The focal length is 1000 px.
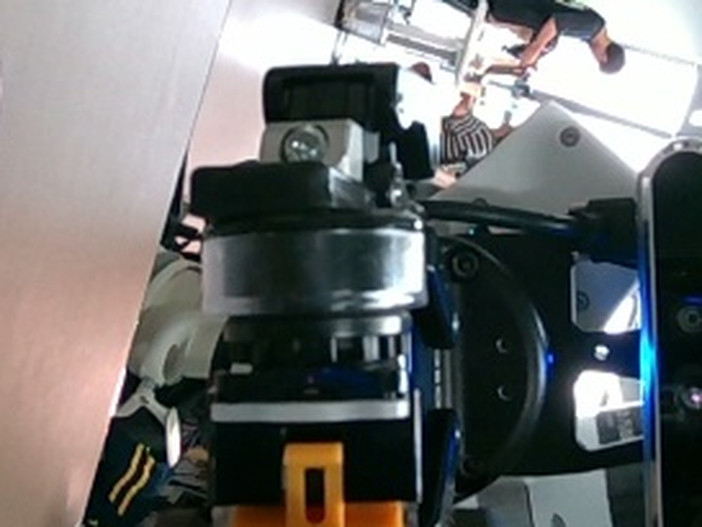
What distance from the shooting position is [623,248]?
0.817 ft

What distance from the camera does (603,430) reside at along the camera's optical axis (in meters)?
0.26

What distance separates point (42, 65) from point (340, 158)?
0.89 m

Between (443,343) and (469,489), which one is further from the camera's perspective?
(469,489)

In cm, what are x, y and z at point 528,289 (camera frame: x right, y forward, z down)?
(4.5, 25.3, 0.6)

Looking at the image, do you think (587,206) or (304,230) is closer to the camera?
(304,230)

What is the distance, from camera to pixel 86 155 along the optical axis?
1158 mm

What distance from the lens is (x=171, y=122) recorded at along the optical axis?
1.40 metres

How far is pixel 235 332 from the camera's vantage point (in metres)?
0.15

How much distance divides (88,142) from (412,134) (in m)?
1.02

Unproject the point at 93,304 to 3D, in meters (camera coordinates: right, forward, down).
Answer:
(-0.338, 1.338, 0.052)

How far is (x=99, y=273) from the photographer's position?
1324 mm

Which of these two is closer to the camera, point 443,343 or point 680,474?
point 443,343

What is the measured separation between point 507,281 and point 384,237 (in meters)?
0.10

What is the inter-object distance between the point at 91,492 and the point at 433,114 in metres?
1.55

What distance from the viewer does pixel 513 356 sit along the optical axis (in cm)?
24.5

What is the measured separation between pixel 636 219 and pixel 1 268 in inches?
35.85

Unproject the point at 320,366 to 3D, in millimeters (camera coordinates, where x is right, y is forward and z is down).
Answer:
(-4, 150, 15)

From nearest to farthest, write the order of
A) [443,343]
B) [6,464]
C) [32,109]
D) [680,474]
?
[443,343] < [680,474] < [32,109] < [6,464]

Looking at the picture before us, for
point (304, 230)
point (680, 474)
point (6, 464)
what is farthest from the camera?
point (6, 464)

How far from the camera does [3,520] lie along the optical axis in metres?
1.28

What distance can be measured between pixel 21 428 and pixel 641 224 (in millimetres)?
1122

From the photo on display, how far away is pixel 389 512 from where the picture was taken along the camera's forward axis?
147 millimetres
